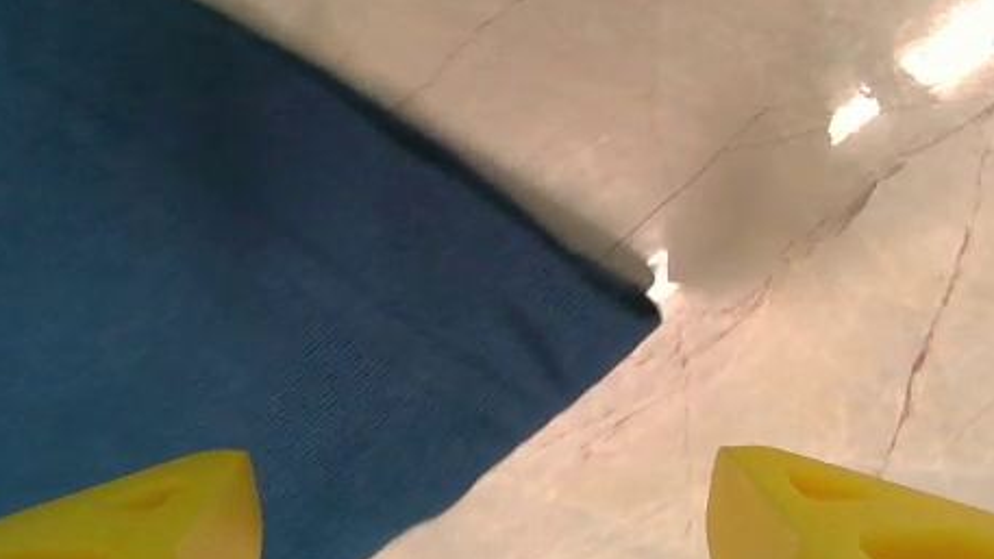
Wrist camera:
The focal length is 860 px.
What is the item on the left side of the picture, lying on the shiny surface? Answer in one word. Cloth
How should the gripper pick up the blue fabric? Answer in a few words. Pinch it by the corner
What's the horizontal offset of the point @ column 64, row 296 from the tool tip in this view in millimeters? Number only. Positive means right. -59
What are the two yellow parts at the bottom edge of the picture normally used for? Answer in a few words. Gripping and picking up objects
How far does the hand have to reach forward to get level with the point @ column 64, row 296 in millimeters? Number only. 32
